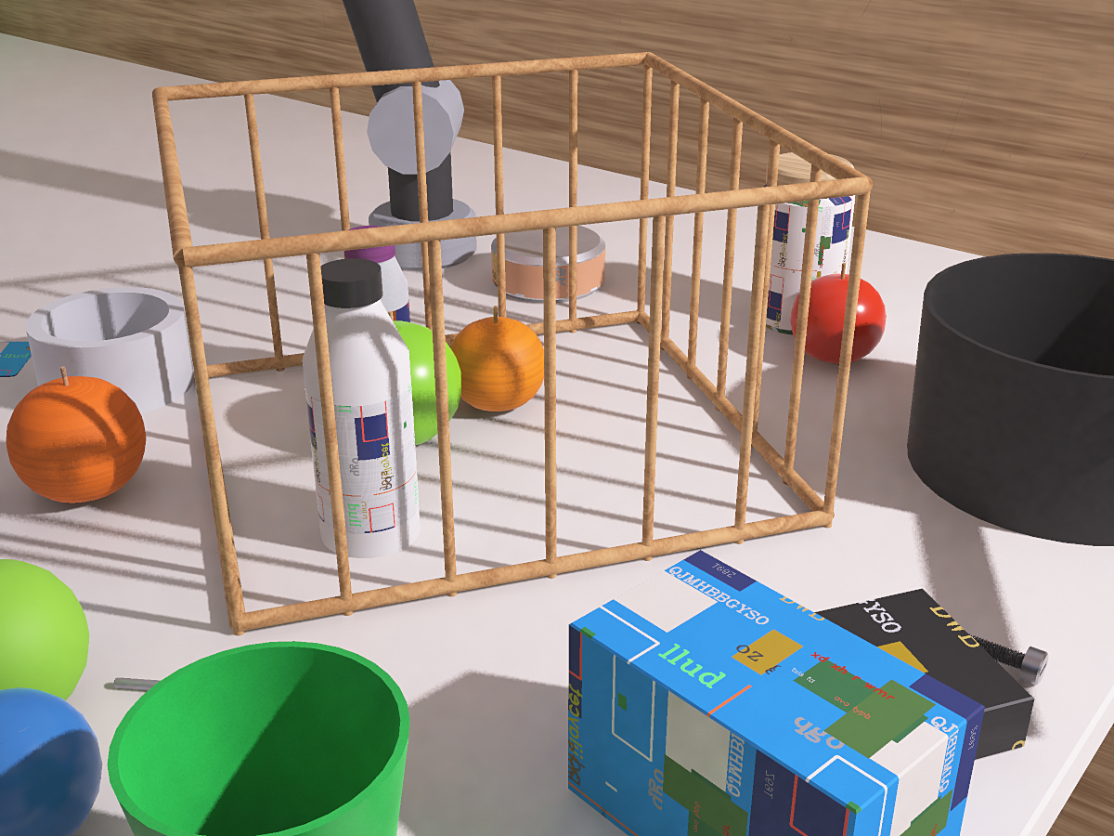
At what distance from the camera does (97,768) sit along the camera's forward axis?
18.34 inches

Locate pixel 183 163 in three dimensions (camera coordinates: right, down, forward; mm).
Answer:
(-362, -246, 1242)

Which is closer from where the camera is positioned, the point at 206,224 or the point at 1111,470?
the point at 1111,470

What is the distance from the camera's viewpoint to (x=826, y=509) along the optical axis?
2.169ft

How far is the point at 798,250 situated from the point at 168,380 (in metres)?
0.41

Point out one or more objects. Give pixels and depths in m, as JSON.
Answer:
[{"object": "box", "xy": [757, 718], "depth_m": 0.417}, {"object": "bolt", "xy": [1021, 661], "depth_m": 0.555}]

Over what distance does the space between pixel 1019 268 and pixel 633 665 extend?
43.3 cm

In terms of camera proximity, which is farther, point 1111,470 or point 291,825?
point 1111,470

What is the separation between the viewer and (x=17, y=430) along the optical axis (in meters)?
0.66

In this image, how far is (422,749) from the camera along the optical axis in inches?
20.52

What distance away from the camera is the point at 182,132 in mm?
1341

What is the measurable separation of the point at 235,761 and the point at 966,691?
284mm

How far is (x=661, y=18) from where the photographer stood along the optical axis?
111.8cm

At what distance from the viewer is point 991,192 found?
0.99 meters

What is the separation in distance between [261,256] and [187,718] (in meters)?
0.18

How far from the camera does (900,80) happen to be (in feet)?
3.29

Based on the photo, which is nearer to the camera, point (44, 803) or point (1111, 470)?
point (44, 803)

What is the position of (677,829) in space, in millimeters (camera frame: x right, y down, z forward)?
(43, 146, 453)
